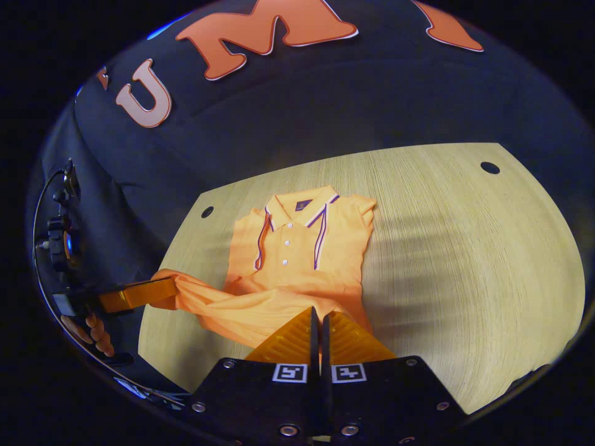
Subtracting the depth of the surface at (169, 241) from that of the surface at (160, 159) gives -8.2 in.
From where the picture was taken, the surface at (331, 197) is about 15.9 in away.
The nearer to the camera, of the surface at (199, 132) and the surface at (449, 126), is the surface at (449, 126).
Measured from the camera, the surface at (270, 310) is 6.7 in away.
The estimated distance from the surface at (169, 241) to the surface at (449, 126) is 44.5 in.
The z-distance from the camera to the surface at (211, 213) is 23.6 in.
